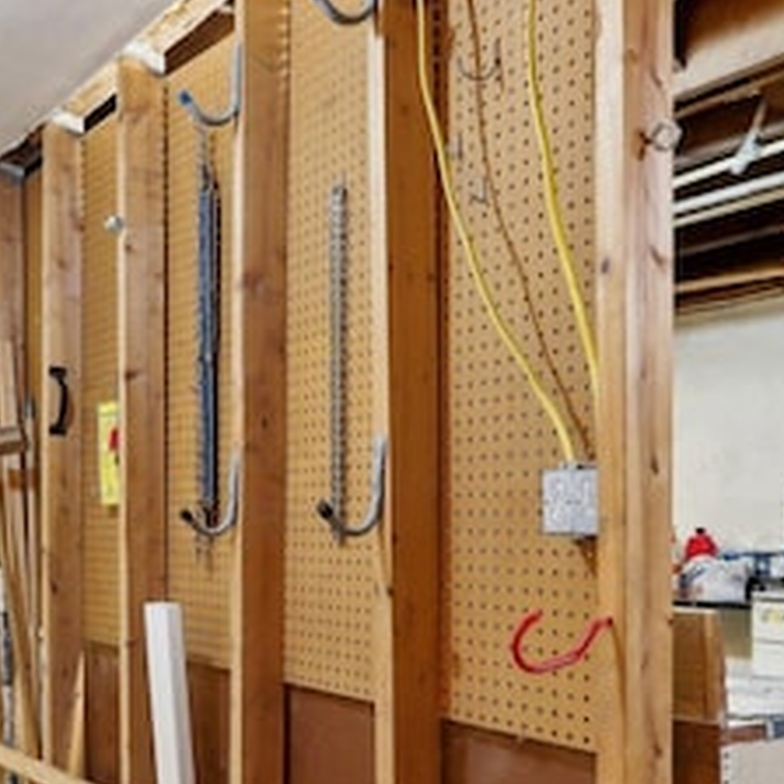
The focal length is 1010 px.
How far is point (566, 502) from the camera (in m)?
1.374
